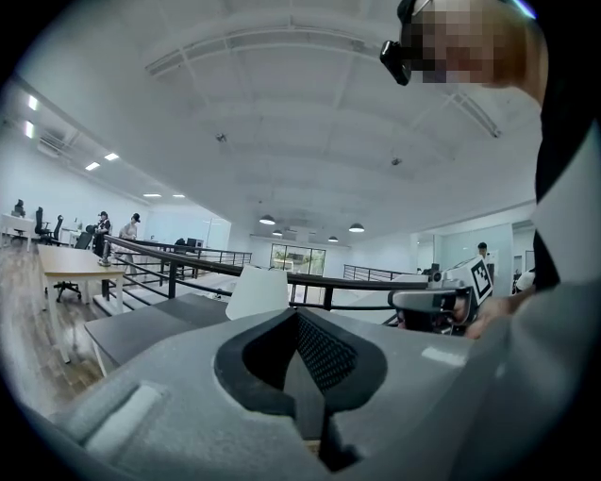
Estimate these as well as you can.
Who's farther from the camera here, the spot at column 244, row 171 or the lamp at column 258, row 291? The spot at column 244, row 171.
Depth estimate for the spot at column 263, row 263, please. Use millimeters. 6834mm.
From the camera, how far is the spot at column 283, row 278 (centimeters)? 45.7cm.
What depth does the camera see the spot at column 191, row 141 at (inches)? 90.3in.
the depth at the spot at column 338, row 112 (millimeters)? 2017mm.
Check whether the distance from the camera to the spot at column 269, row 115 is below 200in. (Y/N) Y.
